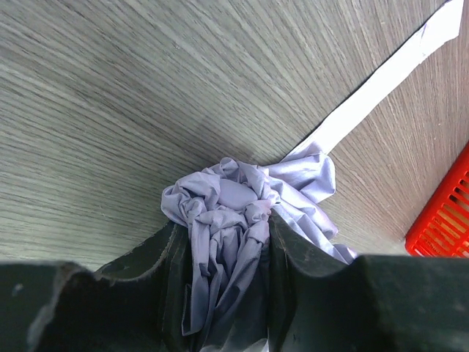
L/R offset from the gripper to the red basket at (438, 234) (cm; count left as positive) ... -32.1
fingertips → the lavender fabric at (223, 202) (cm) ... 2.8
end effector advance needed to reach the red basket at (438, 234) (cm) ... 13.1
